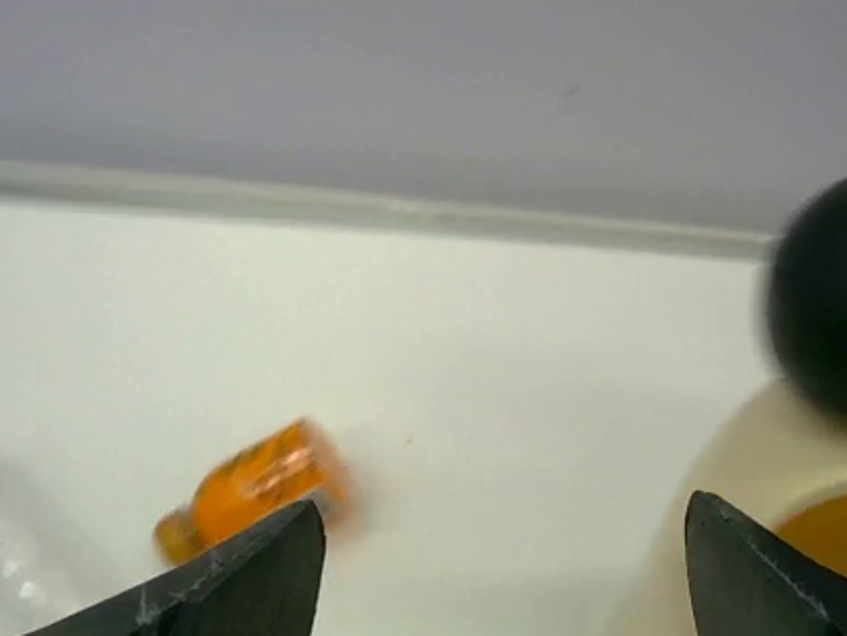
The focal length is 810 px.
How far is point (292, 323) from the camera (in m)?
0.617
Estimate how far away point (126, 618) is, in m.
0.091
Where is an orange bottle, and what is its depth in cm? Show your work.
Pixel: (288, 468)
Edges: (163, 555), (337, 460)
Apparent size = sqrt((337 - 163)**2 + (555 - 460)**2) = 198 px
True size ~ 12.6 cm
Distance = focal length * true size / apparent size = 810 * 12.6 / 198 = 51.5 cm
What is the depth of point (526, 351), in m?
0.614
